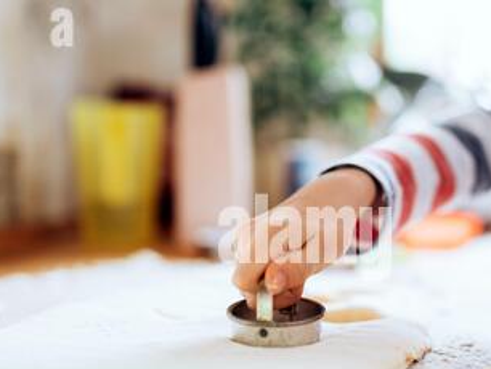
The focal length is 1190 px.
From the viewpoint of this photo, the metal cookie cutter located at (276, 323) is 69 centimetres away.
